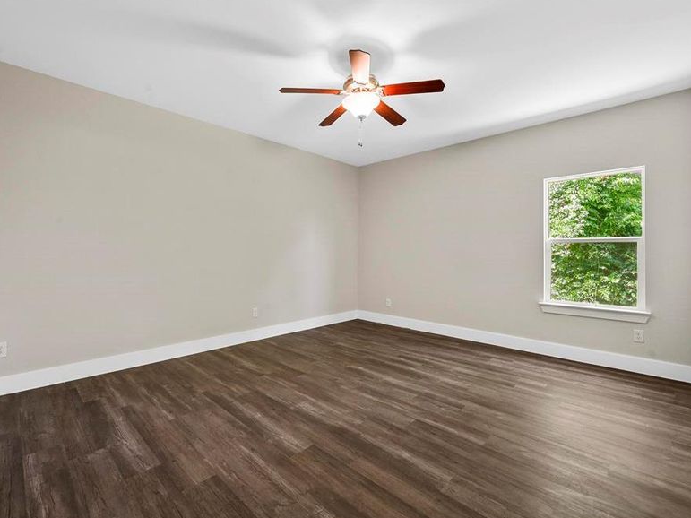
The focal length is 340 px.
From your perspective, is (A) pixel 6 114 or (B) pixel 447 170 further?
(B) pixel 447 170

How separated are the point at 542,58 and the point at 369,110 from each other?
1.38m

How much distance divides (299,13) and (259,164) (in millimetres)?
2544

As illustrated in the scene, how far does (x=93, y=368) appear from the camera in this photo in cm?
316

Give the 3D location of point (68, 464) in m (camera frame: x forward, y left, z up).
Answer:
(1.85, 1.53, -1.14)

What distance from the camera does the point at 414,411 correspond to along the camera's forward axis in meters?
2.45

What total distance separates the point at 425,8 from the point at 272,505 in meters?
2.87

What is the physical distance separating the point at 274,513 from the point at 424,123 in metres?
3.82

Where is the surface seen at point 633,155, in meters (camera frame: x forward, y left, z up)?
(3.30, -2.82, 1.01)

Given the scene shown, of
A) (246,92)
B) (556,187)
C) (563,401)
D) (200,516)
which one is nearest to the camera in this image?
(200,516)

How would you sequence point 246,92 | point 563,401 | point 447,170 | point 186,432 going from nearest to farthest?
point 186,432 < point 563,401 < point 246,92 < point 447,170

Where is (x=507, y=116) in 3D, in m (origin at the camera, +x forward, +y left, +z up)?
(3.71, -1.78, 1.56)

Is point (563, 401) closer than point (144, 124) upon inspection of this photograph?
Yes

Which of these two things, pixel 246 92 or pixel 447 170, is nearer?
pixel 246 92

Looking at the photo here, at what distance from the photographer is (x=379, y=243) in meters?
5.64

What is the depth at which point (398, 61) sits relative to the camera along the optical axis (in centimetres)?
266

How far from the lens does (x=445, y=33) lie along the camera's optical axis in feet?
7.63

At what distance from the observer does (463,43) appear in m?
2.43

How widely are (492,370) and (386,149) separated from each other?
3257 millimetres

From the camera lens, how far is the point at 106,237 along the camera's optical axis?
3.28m

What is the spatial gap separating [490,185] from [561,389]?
2506 mm

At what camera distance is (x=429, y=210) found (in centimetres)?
495

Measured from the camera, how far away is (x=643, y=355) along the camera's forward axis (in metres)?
3.21
